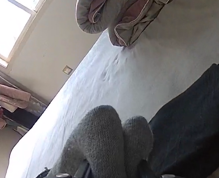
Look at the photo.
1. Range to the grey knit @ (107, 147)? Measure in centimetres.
about 11.7 centimetres
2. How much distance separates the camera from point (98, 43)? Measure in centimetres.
about 131.1 centimetres
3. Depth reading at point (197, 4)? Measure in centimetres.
about 57.5 centimetres
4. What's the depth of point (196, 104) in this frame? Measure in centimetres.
about 27.3 centimetres
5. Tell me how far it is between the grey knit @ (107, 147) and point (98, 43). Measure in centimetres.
about 122.6 centimetres
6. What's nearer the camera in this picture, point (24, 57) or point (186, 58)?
point (186, 58)
